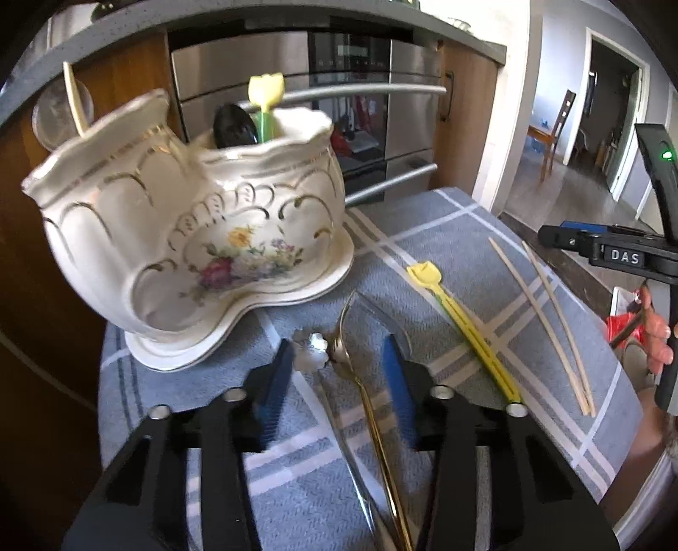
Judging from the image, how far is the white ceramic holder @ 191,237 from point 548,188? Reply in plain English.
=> Just about 2379 millimeters.
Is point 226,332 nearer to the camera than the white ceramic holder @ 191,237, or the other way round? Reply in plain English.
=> Closer: the white ceramic holder @ 191,237
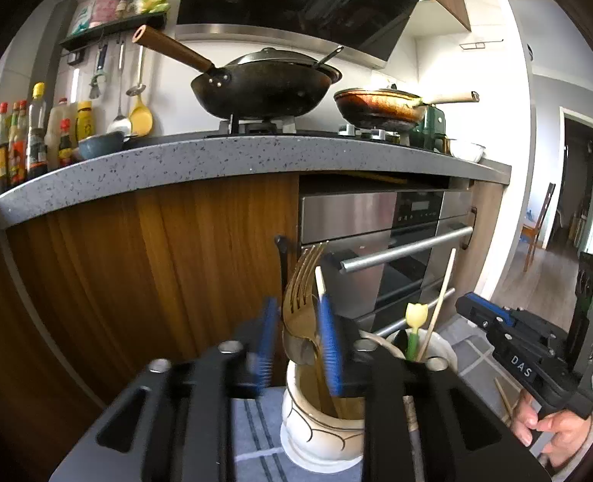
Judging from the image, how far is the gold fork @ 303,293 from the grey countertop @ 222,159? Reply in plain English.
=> Just about 175 millimeters.
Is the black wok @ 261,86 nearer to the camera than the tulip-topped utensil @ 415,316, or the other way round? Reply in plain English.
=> Closer: the tulip-topped utensil
